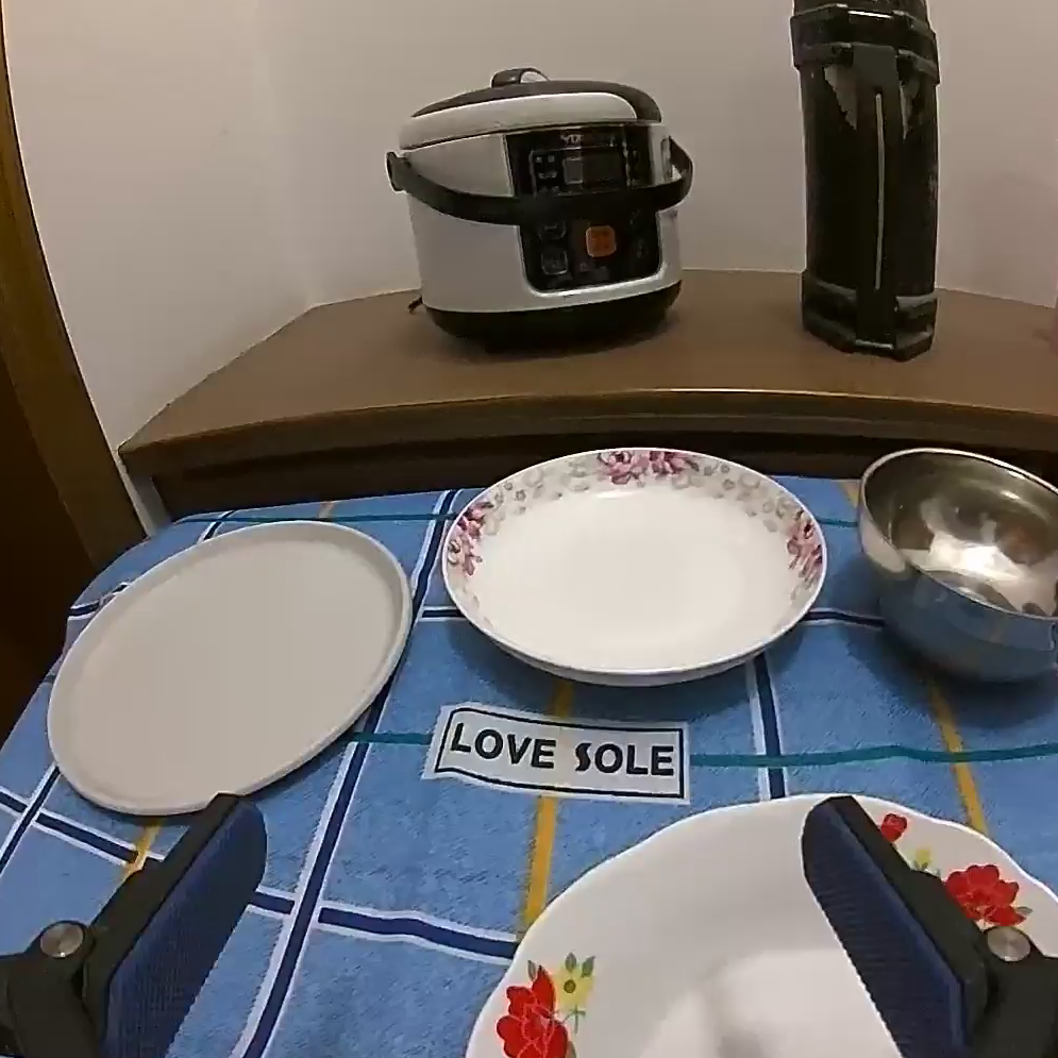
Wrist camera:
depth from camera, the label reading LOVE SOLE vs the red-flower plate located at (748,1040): farther
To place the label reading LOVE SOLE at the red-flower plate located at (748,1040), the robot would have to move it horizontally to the right in the image.
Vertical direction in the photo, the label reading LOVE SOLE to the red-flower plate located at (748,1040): down.
